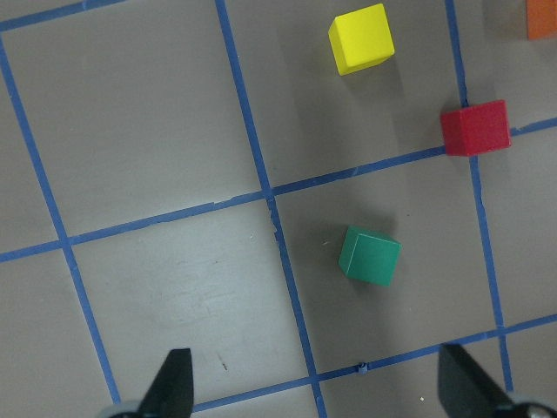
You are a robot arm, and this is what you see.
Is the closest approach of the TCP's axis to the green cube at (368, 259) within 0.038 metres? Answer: No.
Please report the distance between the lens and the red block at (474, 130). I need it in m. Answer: Roughly 0.415 metres.
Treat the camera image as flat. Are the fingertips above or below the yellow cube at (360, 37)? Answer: Below.
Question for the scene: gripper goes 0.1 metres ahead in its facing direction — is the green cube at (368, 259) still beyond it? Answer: Yes.
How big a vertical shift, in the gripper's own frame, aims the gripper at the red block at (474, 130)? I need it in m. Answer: 0.113 metres up.
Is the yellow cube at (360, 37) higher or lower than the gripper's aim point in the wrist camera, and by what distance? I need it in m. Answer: 0.203 metres up.
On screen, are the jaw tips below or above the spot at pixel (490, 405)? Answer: Above.
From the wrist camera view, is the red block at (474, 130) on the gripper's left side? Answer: No.
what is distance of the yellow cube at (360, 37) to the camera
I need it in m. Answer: Roughly 0.399 metres.
